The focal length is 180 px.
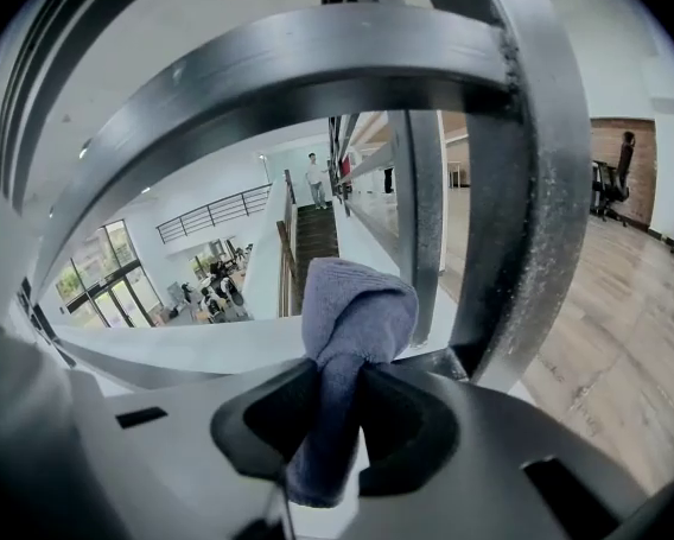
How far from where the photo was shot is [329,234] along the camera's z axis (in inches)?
193.61

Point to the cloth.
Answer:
[351,311]

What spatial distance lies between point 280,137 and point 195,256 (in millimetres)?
7499

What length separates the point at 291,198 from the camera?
5485 mm

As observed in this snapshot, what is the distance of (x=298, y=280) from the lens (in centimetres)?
430.7

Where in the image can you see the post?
(523, 211)

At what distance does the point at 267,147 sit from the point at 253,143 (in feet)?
1.662

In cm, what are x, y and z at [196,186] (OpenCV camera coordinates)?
(-527.9, -314.2, 537.1)

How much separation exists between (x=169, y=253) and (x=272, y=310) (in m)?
7.230

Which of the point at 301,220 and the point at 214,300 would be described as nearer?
the point at 214,300

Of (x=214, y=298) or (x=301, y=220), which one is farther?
(x=301, y=220)

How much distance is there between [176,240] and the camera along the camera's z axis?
604.4cm

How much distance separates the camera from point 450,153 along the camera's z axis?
4359mm

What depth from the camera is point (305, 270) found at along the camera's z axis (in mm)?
4444

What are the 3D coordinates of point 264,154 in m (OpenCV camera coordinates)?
(-2.906, -4.612, 6.171)

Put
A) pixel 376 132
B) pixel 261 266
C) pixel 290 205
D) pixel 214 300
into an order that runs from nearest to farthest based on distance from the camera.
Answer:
pixel 376 132 < pixel 261 266 < pixel 214 300 < pixel 290 205

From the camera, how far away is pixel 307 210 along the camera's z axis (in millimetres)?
5545

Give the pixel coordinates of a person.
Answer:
(312,180)

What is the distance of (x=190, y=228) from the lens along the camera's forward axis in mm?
5931

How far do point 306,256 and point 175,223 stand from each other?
6.225 meters
